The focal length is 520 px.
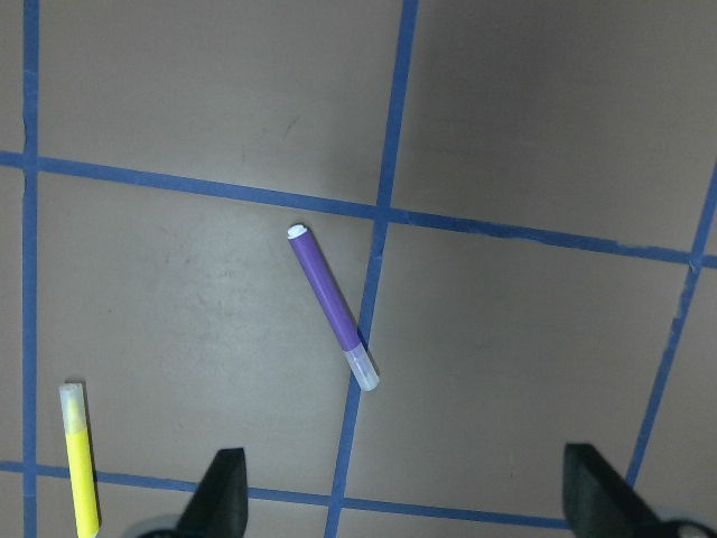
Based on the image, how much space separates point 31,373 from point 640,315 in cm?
46.4

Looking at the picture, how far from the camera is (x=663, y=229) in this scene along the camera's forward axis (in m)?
0.383

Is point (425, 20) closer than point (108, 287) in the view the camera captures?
Yes

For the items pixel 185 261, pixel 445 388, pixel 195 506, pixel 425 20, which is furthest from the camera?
pixel 445 388

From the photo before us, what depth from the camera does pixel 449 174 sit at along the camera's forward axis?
36.7cm

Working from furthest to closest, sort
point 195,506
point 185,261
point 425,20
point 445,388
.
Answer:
point 445,388 → point 185,261 → point 425,20 → point 195,506

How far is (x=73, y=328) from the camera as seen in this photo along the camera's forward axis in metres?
0.382

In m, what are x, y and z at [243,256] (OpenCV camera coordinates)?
(-0.085, -0.011, 0.374)

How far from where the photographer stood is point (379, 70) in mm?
348

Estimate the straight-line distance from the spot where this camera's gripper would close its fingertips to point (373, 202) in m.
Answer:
0.234

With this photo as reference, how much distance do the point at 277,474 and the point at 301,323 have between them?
0.428 ft

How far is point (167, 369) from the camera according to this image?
1.288 ft

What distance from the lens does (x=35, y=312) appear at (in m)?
0.378

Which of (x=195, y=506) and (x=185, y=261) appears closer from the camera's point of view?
(x=195, y=506)

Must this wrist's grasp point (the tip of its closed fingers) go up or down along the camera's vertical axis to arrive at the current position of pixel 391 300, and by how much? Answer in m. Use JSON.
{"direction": "up", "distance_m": 0.035}

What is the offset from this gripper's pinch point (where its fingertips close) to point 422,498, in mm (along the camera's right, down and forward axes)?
(38, 130, 270)

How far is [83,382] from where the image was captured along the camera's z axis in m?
0.393

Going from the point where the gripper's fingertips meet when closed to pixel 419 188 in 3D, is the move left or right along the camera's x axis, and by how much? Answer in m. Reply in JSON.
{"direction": "right", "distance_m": 0.029}

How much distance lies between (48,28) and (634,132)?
400mm

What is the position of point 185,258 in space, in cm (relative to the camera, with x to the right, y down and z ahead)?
(-12.6, -0.9, 37.3)

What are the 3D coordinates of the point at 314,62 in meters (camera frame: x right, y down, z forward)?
(-0.031, -0.139, 0.345)

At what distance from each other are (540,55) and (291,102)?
17.1cm

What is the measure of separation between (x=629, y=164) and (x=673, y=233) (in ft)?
0.213

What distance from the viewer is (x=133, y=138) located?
0.352 metres

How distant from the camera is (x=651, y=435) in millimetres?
425

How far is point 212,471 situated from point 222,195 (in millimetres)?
262
